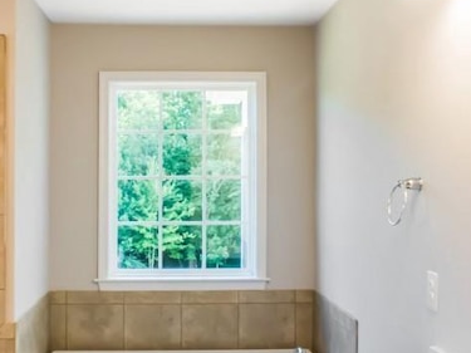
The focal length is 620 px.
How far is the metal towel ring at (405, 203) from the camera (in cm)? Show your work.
Endpoints: (419, 178), (390, 225)
Physical span: about 21.1 cm
Span in pixels = sqrt((419 - 390)^2 + (225 - 178)^2) = 55 px
Distance = focal length * physical span / span in pixels = 620 * 21.1 / 55 = 237.9 cm
